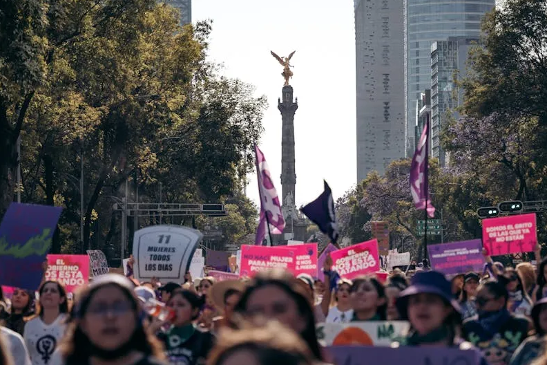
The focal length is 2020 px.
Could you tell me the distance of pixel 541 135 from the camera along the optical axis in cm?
6550

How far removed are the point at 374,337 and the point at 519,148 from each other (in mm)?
67822

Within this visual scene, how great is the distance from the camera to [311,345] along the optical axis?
7.59 meters

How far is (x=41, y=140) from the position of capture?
58.4 m

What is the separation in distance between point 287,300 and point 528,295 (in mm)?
10921

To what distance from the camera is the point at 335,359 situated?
8797 mm

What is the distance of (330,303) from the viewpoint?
18670 millimetres

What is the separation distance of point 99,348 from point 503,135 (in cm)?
7145

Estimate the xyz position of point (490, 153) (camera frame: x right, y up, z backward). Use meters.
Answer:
(8.48, 1.15, -78.90)

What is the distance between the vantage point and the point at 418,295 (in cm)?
959

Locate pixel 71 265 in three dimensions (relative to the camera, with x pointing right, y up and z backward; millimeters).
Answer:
(-2531, -1042, -25346)

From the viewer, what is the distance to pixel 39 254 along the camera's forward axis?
1858 cm

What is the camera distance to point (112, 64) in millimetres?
49441

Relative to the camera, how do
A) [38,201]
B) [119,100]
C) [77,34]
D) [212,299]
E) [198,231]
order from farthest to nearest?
[38,201], [119,100], [77,34], [198,231], [212,299]

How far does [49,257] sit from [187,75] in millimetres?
41435

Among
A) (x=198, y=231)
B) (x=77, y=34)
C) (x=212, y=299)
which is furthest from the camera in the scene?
(x=77, y=34)

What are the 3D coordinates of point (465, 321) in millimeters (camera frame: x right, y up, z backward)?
(1185, -856, -12504)

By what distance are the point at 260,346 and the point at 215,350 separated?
29cm

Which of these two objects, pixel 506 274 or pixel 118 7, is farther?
pixel 118 7

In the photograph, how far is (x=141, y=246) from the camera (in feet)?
79.2

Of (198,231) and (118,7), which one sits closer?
(198,231)

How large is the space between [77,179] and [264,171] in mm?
40057

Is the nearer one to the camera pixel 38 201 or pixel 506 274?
pixel 506 274
